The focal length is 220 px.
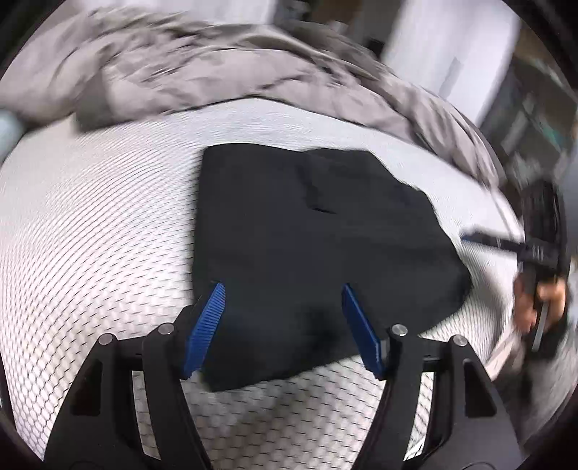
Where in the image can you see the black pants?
(311, 253)

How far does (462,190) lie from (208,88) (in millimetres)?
770

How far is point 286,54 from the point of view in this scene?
1.636 feet

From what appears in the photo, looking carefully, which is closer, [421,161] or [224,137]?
[224,137]

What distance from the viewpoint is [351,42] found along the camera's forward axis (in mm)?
522

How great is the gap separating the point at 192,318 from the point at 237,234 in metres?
0.115

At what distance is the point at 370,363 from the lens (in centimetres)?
6.7

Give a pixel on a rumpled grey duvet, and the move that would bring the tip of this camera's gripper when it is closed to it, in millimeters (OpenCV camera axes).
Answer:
(217, 72), offset (-163, -419, 303)

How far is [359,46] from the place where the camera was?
20.71 inches

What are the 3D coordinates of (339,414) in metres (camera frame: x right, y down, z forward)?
(0.038, 0.127, 0.110)

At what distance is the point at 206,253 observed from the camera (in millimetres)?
173

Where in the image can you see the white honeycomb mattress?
[90, 235]

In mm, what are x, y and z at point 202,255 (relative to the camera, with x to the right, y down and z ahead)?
(-66, 21, 173)

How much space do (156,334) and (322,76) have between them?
2.243 feet

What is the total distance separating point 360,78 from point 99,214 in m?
0.742

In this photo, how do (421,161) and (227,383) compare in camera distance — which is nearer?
(227,383)

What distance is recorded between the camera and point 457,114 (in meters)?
0.577

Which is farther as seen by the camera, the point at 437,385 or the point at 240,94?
the point at 240,94

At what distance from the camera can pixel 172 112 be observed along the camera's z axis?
0.403 metres

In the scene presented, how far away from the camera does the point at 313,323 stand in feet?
0.479
